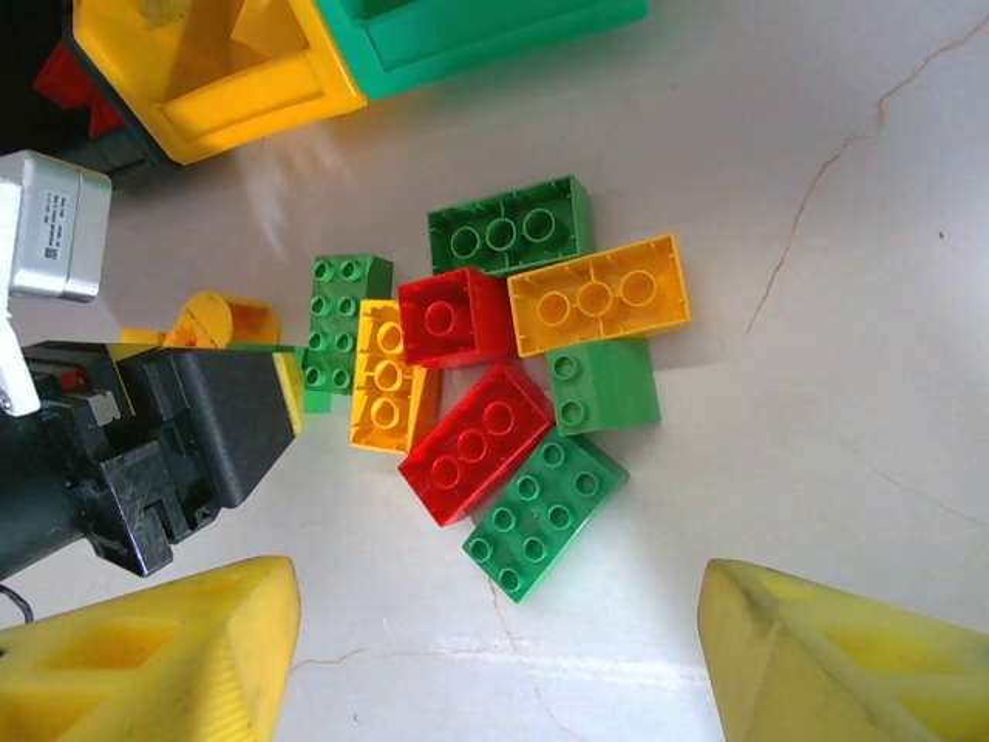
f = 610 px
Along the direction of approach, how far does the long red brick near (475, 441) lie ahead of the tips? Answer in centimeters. approx. 13.4 cm
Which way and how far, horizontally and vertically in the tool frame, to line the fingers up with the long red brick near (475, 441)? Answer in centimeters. left: 0.9 cm, down: 6.1 cm
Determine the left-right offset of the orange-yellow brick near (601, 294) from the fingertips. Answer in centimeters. right: 3.8 cm
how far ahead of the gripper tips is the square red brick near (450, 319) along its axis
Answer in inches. approx. 5.8 in
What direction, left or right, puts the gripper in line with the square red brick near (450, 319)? left
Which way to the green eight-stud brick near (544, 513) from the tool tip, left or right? right
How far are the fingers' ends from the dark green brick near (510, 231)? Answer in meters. approx. 0.174 m
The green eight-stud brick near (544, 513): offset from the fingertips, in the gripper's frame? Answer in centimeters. right: 1.7 cm, down: 7.7 cm, forward: 11.0 cm
